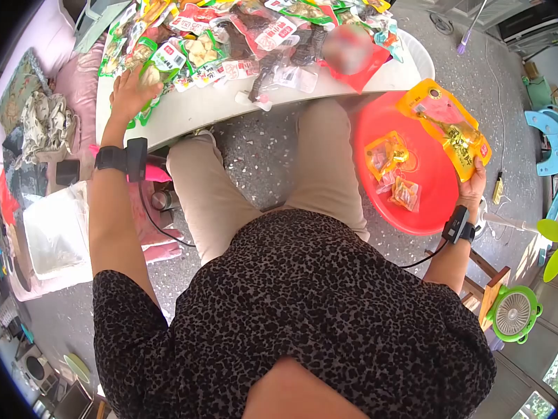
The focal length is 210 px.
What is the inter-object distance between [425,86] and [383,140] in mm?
474

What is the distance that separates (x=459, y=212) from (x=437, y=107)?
24.9 centimetres

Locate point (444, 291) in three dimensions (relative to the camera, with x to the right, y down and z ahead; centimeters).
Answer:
(22.3, 11.2, 20.9)

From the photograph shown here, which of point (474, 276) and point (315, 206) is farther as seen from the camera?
point (474, 276)

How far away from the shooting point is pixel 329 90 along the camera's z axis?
35.4 cm

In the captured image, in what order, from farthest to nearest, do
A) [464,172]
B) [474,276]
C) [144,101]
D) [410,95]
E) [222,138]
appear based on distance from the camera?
[474,276]
[222,138]
[410,95]
[464,172]
[144,101]

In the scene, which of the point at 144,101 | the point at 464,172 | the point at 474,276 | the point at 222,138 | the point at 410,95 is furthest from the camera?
the point at 474,276

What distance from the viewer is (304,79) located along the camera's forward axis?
34.4cm

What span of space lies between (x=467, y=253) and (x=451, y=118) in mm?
294

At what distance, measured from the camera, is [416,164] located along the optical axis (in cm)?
85.3

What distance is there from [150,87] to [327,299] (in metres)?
0.418

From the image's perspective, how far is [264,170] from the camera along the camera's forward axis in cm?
84.0

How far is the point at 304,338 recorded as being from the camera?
0.512 feet

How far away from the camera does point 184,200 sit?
1.349 ft

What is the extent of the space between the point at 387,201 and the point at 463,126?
21.77 inches

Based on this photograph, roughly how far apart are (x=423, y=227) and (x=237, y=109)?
922mm

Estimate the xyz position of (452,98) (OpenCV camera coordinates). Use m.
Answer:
(0.403, -0.265, 0.324)

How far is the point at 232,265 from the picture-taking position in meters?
0.239

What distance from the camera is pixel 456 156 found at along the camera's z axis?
31.6cm

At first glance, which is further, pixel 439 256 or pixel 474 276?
pixel 474 276

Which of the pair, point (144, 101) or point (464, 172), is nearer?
point (144, 101)

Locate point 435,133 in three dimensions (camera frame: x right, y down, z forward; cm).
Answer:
(32.5, -16.3, 33.9)

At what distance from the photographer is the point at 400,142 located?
82.0 cm
